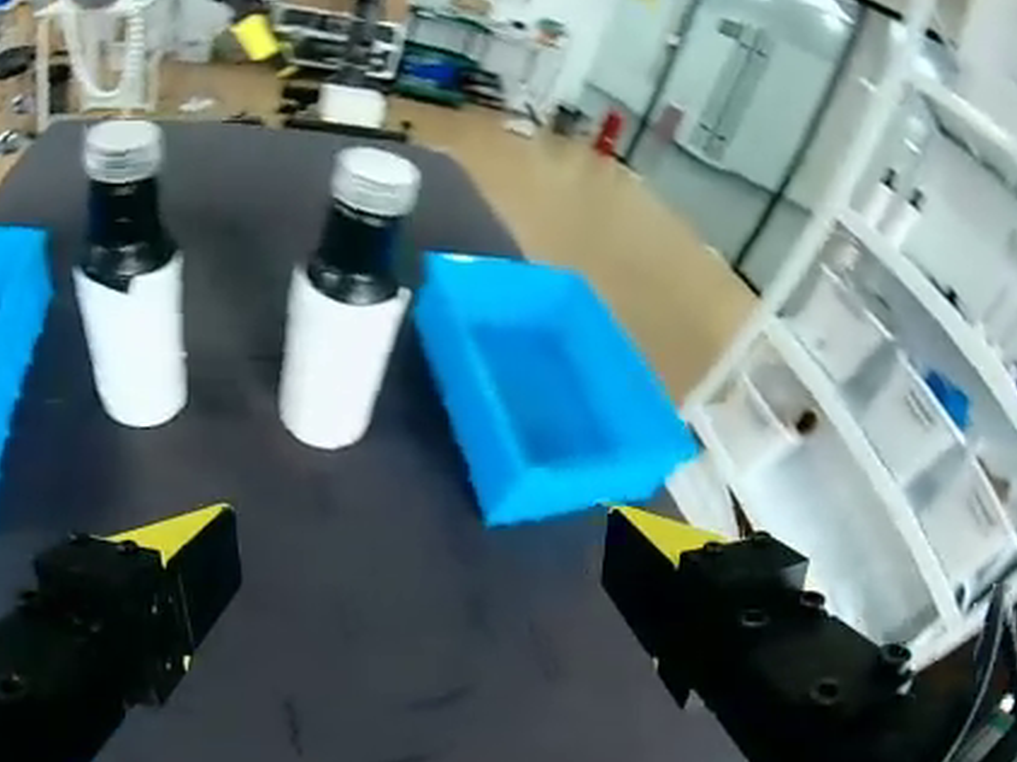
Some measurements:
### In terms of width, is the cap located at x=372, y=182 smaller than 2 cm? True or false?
false

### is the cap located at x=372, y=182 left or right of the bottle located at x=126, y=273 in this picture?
right

